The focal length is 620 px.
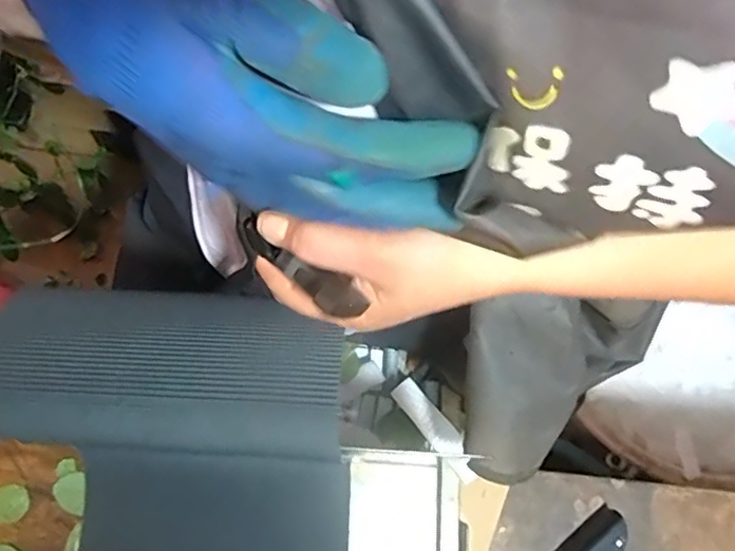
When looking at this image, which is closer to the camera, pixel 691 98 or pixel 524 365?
pixel 691 98

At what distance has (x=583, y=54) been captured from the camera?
20.3 centimetres

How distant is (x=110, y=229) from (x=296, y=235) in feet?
3.812

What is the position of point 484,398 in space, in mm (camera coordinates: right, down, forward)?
(73, 79, 404)

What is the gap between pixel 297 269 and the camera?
307 mm

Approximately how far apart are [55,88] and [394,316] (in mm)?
1068

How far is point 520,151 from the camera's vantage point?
9.43 inches

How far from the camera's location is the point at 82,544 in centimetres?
46.6

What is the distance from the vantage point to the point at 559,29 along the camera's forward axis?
0.201 metres

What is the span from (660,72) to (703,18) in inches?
0.75

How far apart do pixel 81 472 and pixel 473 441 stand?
311mm

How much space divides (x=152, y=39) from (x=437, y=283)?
17.0 cm

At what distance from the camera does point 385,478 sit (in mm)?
485

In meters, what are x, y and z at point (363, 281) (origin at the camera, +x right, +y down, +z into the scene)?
(-0.003, 0.003, 0.321)

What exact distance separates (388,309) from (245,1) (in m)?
0.166

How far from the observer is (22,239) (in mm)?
1319

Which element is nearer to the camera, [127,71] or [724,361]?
[127,71]

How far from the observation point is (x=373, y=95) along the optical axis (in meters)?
0.221

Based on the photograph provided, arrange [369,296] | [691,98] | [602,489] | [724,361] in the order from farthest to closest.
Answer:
[724,361], [602,489], [369,296], [691,98]

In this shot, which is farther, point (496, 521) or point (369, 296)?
point (496, 521)

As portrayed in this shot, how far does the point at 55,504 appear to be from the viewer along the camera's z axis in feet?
1.553

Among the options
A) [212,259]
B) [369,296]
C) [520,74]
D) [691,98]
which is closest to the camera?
[691,98]

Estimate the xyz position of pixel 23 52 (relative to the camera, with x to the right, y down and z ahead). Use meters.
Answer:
(-0.618, -0.401, 1.075)
